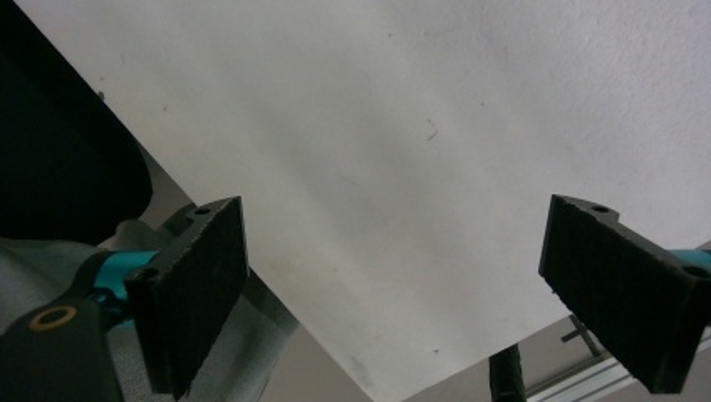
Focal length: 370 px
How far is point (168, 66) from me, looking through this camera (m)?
Point (168, 66) sits about 0.141 metres away.

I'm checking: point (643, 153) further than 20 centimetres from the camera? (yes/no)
no

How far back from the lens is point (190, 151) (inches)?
I'd say 5.9 inches.

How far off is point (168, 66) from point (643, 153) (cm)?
It comes to 19.1 centimetres.

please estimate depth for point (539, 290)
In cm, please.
Maybe 16.1 centimetres.

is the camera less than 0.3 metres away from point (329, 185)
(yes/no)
yes

